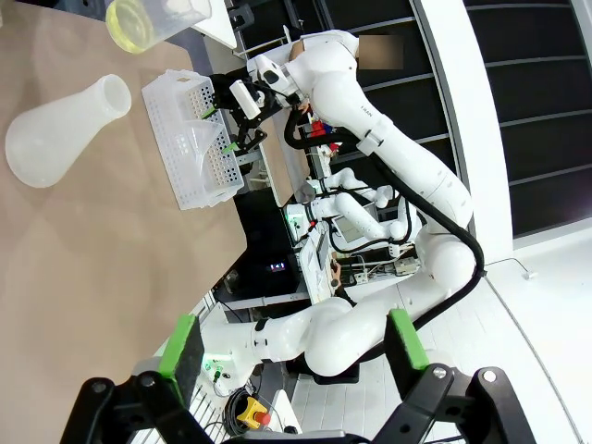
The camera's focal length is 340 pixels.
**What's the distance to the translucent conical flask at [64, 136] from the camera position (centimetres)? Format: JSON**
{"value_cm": 28}

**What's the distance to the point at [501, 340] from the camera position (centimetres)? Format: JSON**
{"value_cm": 290}

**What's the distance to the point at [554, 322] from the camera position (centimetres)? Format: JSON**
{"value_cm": 277}

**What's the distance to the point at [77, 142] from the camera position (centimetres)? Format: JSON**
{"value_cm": 30}

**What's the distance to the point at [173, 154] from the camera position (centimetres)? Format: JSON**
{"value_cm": 61}

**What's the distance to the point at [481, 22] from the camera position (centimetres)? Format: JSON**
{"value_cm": 336}

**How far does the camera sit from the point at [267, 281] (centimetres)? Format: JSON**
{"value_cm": 261}

